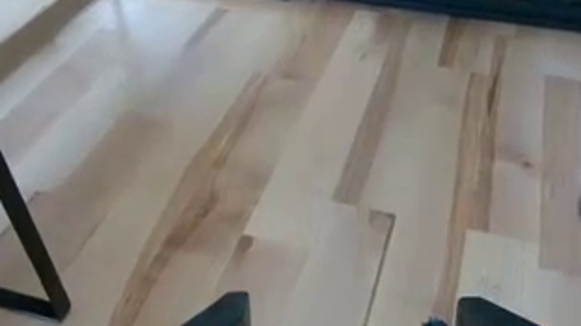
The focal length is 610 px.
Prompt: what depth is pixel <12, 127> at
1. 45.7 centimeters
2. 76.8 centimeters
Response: 1

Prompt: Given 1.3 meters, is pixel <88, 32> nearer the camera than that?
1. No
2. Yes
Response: 2

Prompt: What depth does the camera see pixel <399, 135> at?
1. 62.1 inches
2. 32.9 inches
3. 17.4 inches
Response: 3

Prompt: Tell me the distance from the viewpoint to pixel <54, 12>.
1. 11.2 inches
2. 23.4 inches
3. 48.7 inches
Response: 1

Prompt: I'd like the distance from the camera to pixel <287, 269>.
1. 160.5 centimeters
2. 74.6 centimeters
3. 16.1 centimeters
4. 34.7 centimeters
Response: 4

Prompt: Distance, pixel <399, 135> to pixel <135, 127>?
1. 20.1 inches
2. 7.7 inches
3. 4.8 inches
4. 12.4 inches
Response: 2

